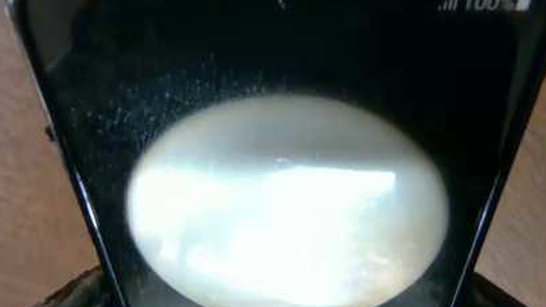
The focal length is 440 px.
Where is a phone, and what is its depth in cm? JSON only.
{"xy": [287, 84], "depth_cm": 6.3}
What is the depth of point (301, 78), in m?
0.062
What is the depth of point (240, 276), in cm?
8.2
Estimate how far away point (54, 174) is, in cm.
13.2
